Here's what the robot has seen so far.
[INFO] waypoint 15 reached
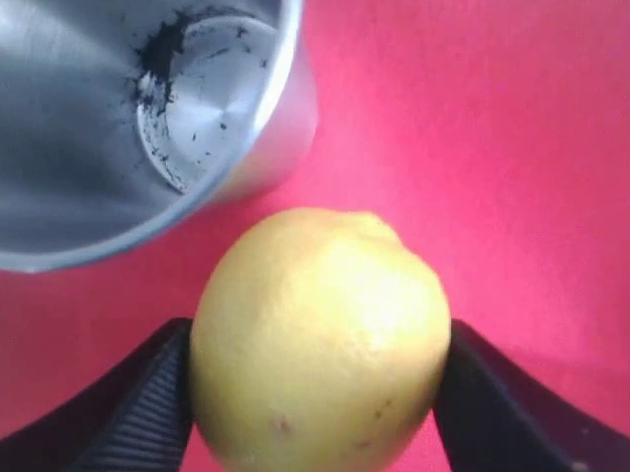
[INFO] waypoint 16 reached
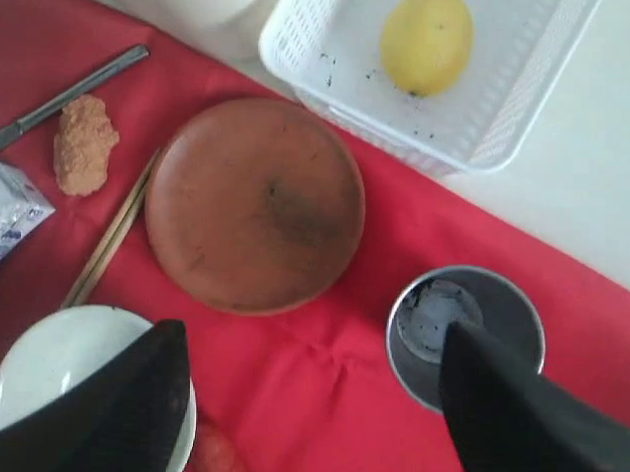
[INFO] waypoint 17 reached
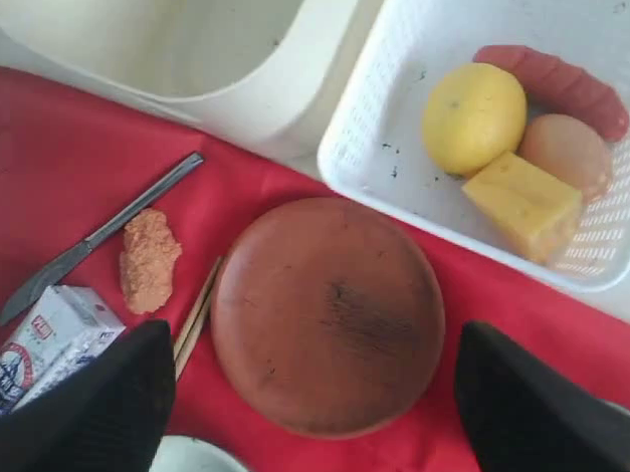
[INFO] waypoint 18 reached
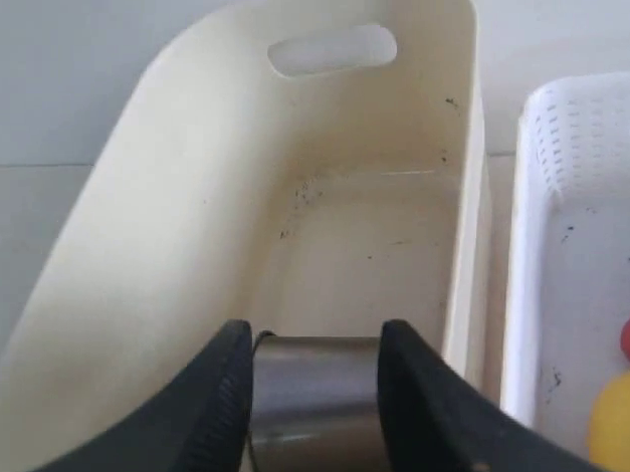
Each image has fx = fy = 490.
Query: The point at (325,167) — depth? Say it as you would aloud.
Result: Thirty-six centimetres
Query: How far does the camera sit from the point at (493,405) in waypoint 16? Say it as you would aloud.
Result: Nine centimetres
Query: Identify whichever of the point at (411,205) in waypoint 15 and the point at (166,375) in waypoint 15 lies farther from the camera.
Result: The point at (411,205) in waypoint 15
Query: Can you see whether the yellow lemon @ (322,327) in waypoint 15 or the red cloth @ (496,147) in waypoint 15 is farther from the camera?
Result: The red cloth
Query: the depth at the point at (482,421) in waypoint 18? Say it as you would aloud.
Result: Eight centimetres
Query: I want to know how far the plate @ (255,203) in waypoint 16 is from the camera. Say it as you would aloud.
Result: Thirty-four centimetres
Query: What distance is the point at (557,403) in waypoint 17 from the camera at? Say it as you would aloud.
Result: Eight centimetres
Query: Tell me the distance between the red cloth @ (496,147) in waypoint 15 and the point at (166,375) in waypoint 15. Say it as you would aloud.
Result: Ten centimetres
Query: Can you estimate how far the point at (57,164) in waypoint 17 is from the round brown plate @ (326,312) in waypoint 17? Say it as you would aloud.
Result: Twenty-four centimetres
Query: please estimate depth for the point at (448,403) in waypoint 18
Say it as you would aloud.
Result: Eight centimetres
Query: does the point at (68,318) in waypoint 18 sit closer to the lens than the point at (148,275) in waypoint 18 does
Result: Yes
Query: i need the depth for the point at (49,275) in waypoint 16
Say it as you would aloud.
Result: Thirty-six centimetres
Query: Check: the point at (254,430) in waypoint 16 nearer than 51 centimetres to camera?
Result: Yes
